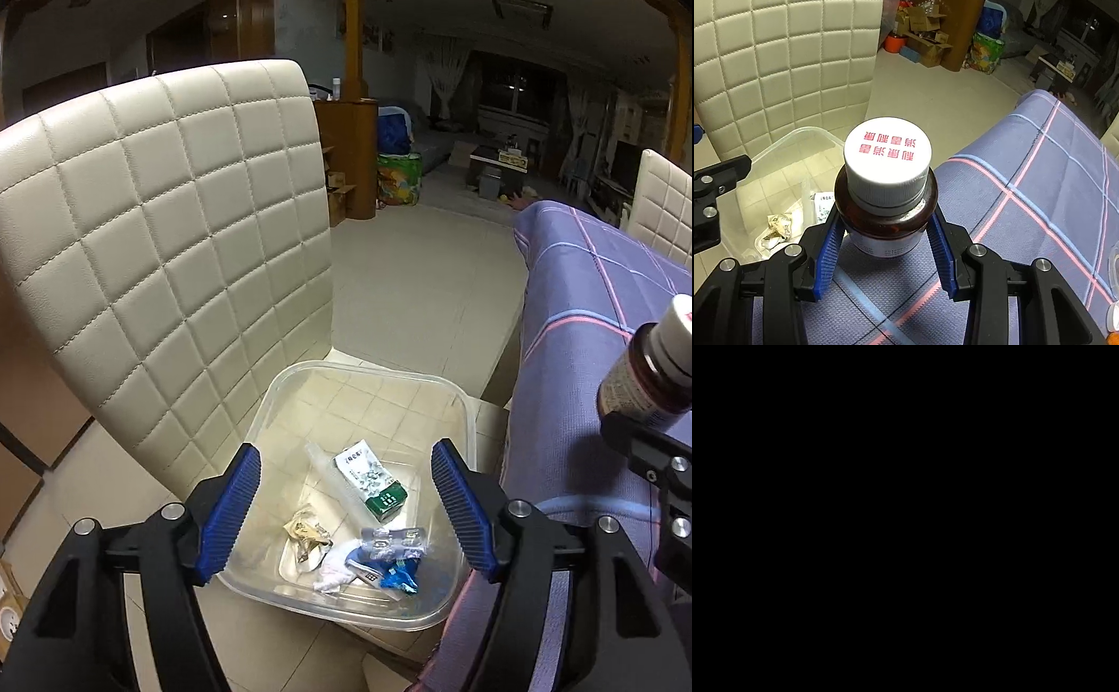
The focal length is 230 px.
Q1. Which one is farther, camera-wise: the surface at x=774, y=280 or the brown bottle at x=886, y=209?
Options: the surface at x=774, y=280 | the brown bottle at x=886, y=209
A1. the brown bottle at x=886, y=209

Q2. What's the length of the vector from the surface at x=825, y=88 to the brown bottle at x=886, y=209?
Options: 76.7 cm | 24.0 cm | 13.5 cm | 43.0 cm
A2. 43.0 cm

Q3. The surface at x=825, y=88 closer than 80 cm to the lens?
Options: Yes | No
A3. Yes

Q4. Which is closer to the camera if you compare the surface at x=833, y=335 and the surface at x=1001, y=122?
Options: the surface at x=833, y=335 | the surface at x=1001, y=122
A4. the surface at x=833, y=335

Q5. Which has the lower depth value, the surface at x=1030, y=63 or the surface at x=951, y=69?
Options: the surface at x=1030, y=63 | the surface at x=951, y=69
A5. the surface at x=951, y=69

